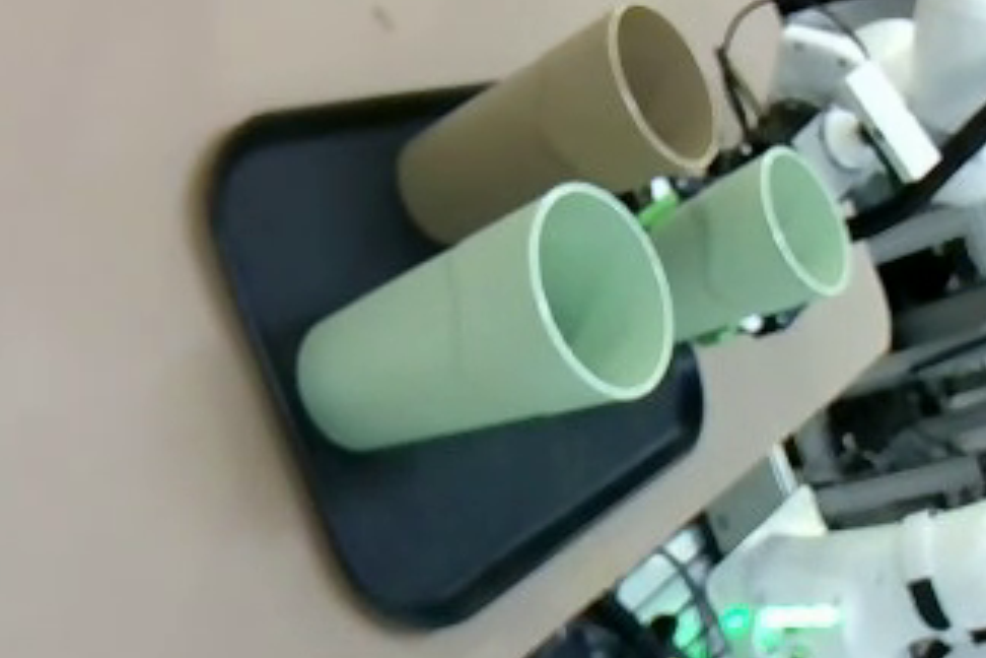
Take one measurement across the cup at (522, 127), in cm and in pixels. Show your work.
Actual size ≈ 16.6 cm
Edge pixels: (398, 163), (703, 77)
Size in pixels = √((703 - 398)² + (163 - 77)²) = 317 px
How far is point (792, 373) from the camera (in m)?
0.89
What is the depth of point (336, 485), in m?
0.51
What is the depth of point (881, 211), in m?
0.72
